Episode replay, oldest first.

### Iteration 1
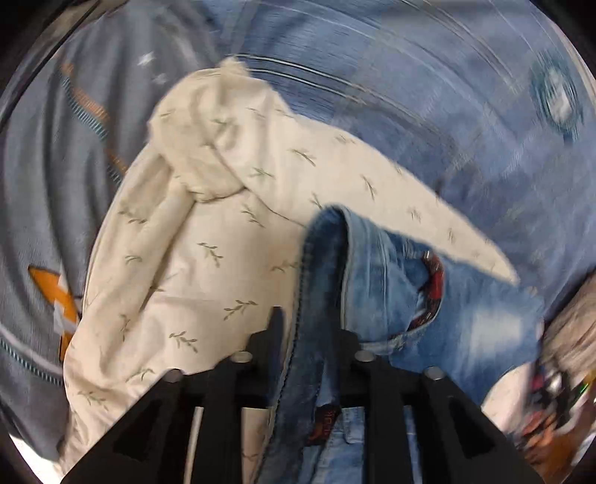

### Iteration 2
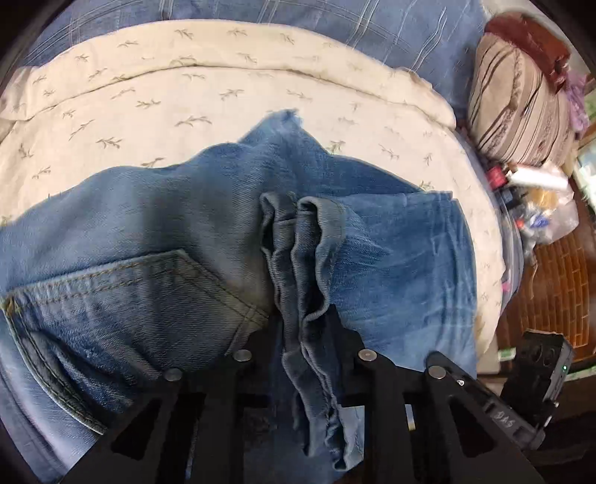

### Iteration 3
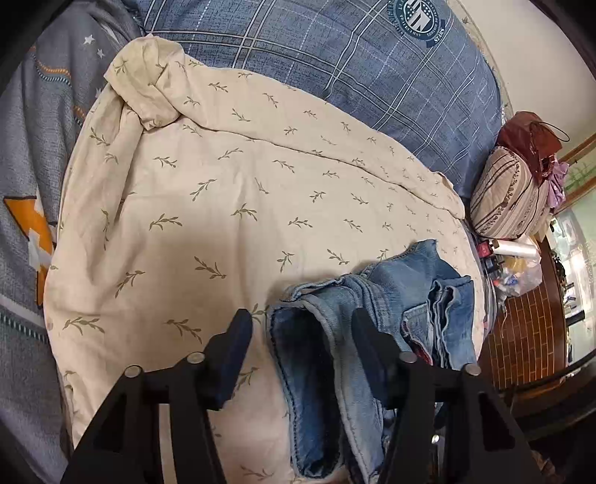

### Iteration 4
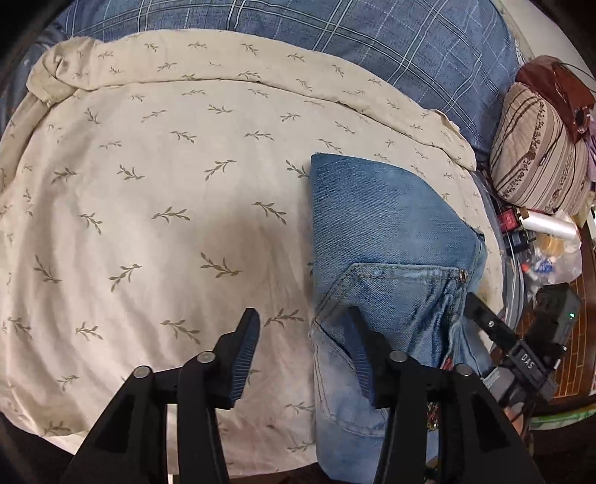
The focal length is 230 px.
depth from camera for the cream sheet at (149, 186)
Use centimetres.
about 14.4cm
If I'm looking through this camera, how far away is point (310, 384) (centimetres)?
about 14.2cm
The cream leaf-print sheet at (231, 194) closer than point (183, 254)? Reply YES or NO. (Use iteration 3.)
NO
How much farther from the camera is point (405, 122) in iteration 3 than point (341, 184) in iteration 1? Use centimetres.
17.9cm
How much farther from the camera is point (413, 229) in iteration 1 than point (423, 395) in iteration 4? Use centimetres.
22.2cm
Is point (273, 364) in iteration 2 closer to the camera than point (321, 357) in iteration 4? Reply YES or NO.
YES
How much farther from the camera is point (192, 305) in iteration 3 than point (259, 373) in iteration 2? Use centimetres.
7.8cm
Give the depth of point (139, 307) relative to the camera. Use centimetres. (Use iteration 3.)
about 12.7cm
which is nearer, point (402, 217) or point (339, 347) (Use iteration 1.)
point (339, 347)
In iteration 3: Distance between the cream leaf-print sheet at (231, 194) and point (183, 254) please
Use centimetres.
about 7.3cm
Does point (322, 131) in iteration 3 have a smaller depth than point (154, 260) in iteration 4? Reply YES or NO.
NO
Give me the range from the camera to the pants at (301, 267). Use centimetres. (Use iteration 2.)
about 10.7cm
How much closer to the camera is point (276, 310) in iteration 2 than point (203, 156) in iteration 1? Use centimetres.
7.6cm
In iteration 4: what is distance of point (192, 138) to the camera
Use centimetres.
about 16.9cm
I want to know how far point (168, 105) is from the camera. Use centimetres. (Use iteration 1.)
about 17.0cm
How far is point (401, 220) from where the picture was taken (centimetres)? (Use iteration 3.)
about 34.5cm
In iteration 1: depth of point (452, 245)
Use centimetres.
about 29.1cm
